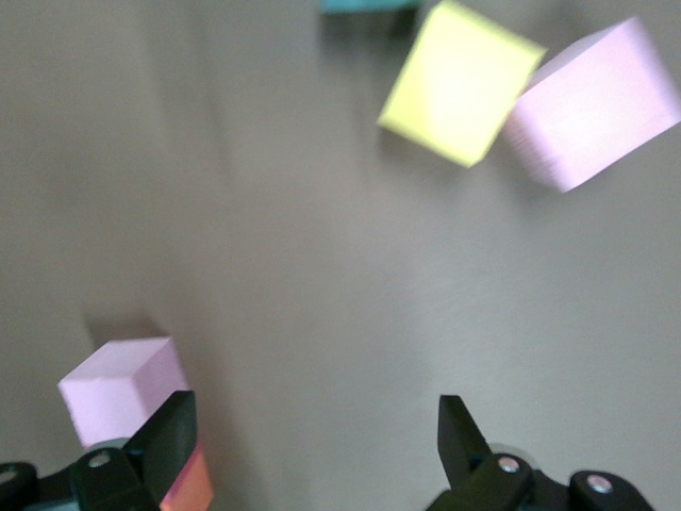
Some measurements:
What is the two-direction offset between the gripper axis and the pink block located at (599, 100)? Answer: Right: 14.2 cm and up: 14.0 cm
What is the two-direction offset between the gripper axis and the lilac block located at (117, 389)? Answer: Left: 15.5 cm and down: 4.4 cm
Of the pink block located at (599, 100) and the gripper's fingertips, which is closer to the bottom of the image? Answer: The gripper's fingertips
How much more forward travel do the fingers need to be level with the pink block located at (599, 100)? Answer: 5.9 cm
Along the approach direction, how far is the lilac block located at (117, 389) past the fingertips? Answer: 13.1 cm
